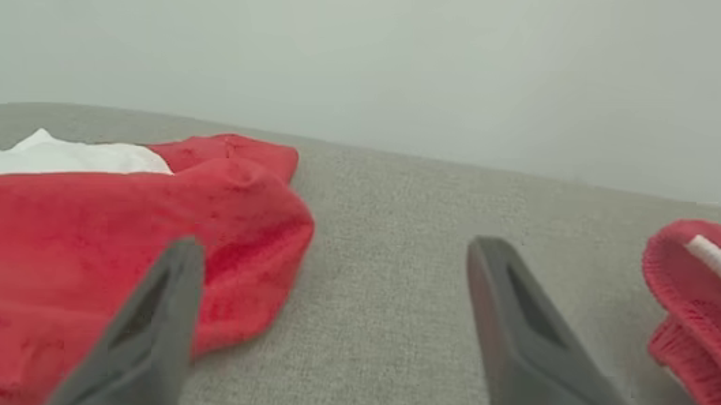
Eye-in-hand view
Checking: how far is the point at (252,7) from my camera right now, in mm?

~566 mm

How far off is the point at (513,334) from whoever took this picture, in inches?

~3.4 in

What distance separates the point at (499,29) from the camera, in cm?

~55.2 cm

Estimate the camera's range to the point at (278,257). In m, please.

~0.250 m

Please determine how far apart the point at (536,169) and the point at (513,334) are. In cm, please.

~53.2 cm

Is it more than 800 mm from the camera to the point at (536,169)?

no

